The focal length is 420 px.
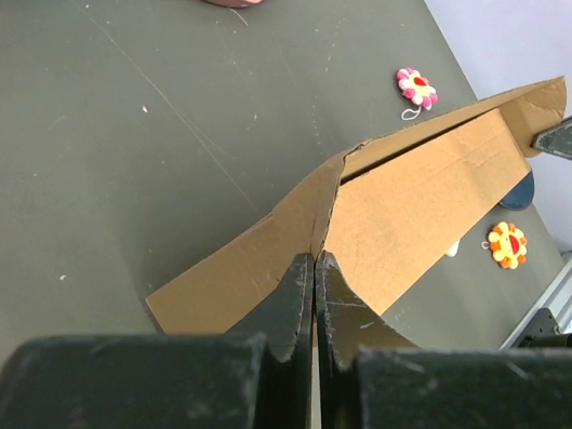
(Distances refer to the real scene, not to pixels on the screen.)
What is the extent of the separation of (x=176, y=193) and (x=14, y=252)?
124 mm

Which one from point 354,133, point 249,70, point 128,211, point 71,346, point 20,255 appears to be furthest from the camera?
point 354,133

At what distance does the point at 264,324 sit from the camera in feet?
0.283

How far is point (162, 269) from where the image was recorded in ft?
1.123

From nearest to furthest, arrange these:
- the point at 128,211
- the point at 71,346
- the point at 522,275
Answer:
1. the point at 71,346
2. the point at 128,211
3. the point at 522,275

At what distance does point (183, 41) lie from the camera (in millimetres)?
427

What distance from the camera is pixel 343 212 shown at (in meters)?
0.192

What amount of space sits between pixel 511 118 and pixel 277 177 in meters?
0.222

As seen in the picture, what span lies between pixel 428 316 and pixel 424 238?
0.966ft

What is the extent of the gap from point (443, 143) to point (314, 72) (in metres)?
0.295

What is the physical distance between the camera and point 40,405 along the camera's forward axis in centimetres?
3.3

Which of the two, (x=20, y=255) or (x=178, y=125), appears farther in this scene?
(x=178, y=125)

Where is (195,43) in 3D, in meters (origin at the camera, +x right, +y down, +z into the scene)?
(-0.093, -0.175, 0.434)

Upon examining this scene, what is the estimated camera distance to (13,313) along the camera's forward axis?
0.283m

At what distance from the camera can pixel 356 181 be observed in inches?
8.01

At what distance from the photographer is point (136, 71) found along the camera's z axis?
15.29 inches

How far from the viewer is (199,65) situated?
1.404 feet

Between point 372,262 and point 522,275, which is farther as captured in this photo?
point 522,275

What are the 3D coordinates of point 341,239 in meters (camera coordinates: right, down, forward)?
(0.025, 0.011, 0.186)

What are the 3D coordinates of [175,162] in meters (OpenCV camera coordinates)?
(-0.097, -0.046, 0.380)

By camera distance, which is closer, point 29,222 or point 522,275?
point 29,222

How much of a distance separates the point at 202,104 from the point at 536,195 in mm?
645
